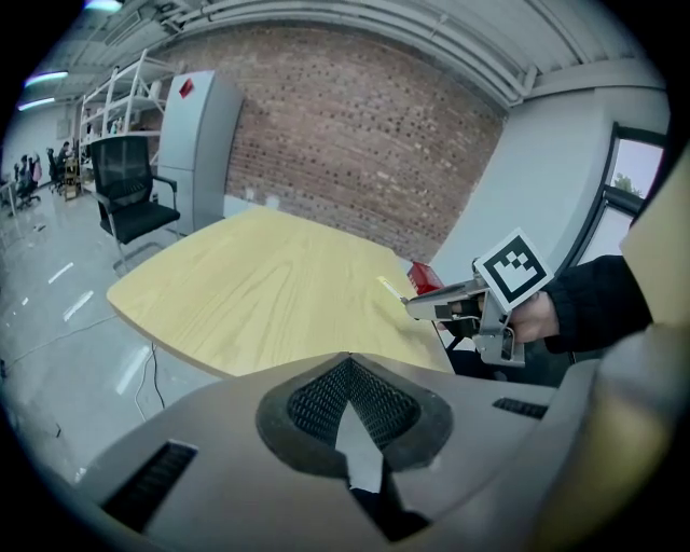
For my depth test, please say which of pixel <252, 210> and pixel <415, 220> is the farther object.
[A] pixel <415, 220> [B] pixel <252, 210>
A
Compare the depth of pixel <479, 311> and pixel <256, 168>. Which is farther?
[A] pixel <479, 311> [B] pixel <256, 168>
B
Is pixel <242, 191> more distant from the camera than 2.5 m?
[A] No [B] Yes
A
Estimate the real-world distance between pixel <256, 168> and pixel <479, 311>.
[A] 2.0 m [B] 0.5 m [C] 1.0 m
A
What is the true 3D distance from pixel <415, 220> to pixel <252, 210>?
[A] 2.4 m [B] 1.0 m [C] 1.6 m
C
Figure out the depth difference between pixel <250, 152> and the closer pixel <411, 309>
[A] 1.8 m [B] 5.7 m [C] 1.0 m [D] 3.2 m
C
Judging from the image, how far is pixel <242, 191> from pixel <411, 309>?
[A] 2.0 m [B] 3.5 m
A
